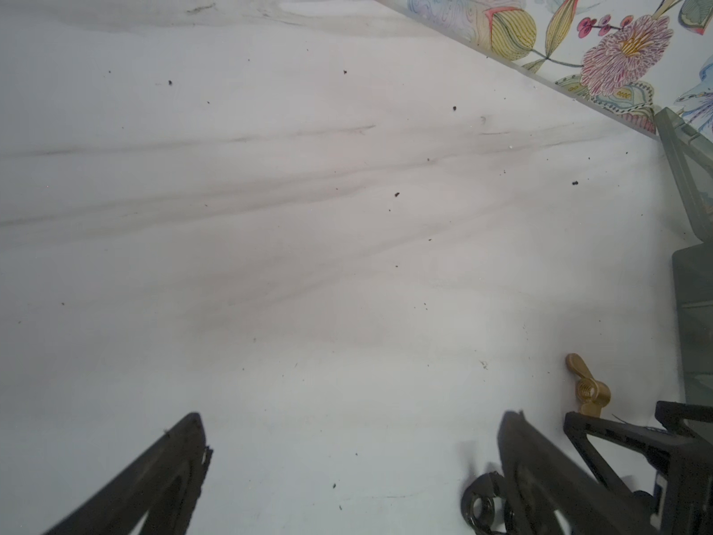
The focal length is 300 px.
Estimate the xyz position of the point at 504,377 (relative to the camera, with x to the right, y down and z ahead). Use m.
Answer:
(0.103, 0.072, 0.212)

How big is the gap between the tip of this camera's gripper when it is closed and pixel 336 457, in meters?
0.079

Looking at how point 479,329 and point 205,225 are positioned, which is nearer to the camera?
point 205,225

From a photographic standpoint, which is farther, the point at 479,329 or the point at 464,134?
the point at 464,134

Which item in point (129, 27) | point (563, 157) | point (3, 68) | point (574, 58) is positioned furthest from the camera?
point (574, 58)

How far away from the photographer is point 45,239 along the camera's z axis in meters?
0.136

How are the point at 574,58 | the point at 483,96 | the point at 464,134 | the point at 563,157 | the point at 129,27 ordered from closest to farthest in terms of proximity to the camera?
the point at 129,27, the point at 464,134, the point at 483,96, the point at 563,157, the point at 574,58

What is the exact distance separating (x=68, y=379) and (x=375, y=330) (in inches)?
5.80

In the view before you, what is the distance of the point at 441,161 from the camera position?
23.9 centimetres

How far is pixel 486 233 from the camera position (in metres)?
0.238

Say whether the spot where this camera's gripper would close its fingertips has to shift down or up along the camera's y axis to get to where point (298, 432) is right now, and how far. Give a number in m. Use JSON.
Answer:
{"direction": "down", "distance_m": 0.031}

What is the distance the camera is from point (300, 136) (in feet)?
0.650

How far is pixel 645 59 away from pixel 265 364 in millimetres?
505

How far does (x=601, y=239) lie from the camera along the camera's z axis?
0.957ft

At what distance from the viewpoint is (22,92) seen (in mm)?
146

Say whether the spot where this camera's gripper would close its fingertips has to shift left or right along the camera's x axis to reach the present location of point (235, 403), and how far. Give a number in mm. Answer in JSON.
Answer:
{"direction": "left", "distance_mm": 59}

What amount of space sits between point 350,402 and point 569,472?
116mm

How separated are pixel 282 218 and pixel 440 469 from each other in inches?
6.62

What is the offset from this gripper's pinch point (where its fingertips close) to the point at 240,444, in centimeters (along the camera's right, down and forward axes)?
(-5.5, 3.2, 5.0)

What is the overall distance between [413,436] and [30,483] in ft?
0.568

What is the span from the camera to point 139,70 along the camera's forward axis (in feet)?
0.557

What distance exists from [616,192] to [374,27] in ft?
0.973

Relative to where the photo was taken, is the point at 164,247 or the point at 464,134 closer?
the point at 164,247

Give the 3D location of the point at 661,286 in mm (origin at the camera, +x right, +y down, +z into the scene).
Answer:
(310, 17, 309)

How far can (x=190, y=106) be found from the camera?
17.5cm

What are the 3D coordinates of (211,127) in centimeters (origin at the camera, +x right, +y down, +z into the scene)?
(-8.7, -7.9, 17.7)

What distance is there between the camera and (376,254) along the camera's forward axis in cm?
19.8
